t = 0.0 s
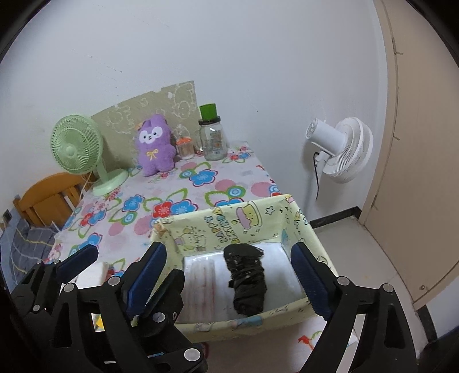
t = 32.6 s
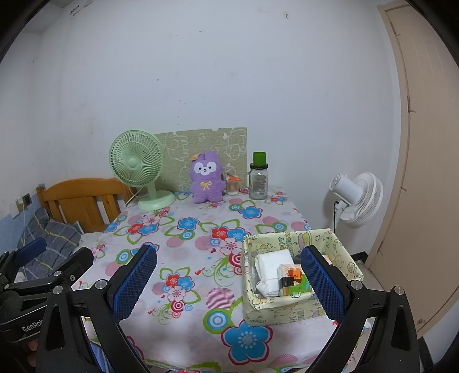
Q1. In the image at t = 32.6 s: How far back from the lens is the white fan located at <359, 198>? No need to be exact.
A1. 662mm

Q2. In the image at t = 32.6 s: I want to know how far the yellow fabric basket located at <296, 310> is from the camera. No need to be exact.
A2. 215mm

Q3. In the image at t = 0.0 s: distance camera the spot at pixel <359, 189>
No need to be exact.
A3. 997mm

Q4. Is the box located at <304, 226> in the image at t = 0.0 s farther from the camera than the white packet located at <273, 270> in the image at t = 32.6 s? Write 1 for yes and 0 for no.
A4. 0

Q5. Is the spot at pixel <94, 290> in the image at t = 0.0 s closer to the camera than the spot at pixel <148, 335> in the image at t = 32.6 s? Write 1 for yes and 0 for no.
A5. 1

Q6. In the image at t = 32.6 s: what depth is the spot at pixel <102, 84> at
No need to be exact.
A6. 586mm

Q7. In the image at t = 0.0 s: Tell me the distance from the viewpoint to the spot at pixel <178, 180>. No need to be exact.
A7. 520mm

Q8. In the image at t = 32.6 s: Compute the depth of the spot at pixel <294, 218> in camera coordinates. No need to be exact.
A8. 571mm

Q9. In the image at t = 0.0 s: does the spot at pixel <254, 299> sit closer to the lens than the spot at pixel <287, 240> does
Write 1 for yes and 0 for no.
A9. 1

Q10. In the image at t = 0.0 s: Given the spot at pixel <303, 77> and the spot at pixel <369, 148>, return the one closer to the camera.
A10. the spot at pixel <369, 148>

